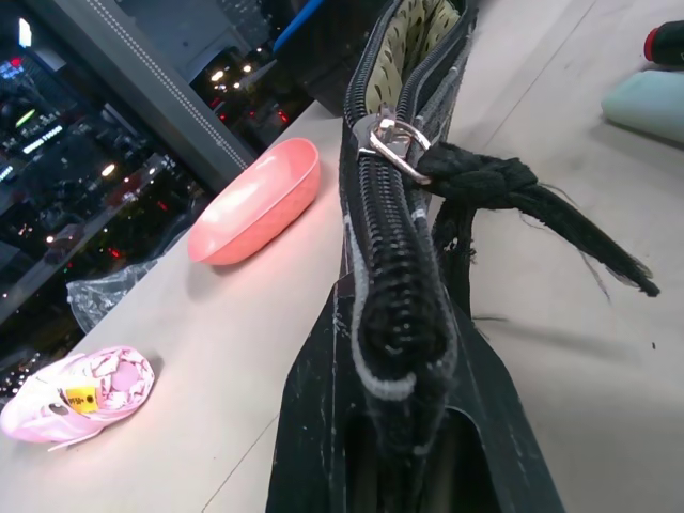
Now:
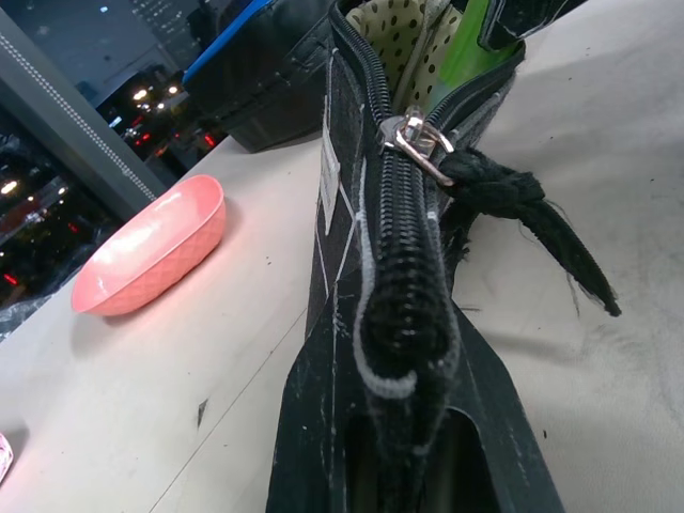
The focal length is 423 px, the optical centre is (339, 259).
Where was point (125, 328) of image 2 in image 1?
[233, 277]
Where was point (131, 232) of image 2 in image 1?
[232, 193]
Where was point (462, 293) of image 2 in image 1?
hidden
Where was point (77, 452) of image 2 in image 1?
[207, 372]
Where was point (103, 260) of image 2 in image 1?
[210, 218]
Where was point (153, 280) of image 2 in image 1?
[259, 232]
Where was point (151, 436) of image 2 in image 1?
[271, 357]
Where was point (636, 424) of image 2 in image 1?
out of view
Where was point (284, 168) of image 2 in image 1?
hidden
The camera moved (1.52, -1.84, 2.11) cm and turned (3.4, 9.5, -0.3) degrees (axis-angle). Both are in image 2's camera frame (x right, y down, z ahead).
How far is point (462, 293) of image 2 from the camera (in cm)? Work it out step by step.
In image 1: hidden, so can't triangulate
Depth ≈ 16.8 cm
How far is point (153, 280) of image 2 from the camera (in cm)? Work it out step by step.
In image 1: (259, 232)
Lens distortion: small
With the camera's turn undone = (259, 232) rotated by (-3.4, -9.5, 0.3) degrees = (184, 256)
Disparity in x = 184 - 153 = 31 px
Pixels from centre = 184 - 339 = -155 px
Depth = (focal length · move right - pixels from centre · move ahead) / disparity = (423 · 1.52 - (-155) · 2.11) / 31 = (642.96 - (-327.05)) / 31 = 970.01 / 31 = 31.3 cm
